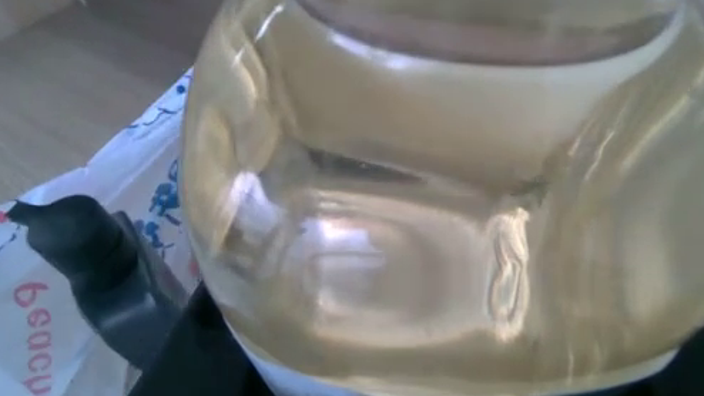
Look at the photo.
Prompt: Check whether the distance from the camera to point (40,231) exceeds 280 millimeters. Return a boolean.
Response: False

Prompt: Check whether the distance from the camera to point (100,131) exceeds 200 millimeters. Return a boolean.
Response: True

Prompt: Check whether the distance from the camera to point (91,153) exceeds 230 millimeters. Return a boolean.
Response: True

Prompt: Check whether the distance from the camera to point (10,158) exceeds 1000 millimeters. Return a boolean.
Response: False

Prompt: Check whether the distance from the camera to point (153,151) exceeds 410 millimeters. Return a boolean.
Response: False

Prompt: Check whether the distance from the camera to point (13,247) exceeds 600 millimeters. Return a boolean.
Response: False

